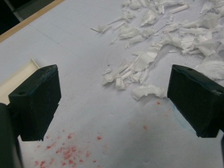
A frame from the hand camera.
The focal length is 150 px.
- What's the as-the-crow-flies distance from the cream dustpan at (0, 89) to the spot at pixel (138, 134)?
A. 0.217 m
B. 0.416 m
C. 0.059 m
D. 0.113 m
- A
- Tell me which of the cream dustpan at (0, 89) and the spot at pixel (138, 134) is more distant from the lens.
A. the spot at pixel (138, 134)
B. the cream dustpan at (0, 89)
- B
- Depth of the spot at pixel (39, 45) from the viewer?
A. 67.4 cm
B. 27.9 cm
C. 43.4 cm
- B
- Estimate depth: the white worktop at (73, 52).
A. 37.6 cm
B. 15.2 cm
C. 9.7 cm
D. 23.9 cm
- D
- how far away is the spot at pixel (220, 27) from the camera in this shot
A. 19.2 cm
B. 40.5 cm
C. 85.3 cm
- A
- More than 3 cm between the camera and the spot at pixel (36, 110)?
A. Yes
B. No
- A
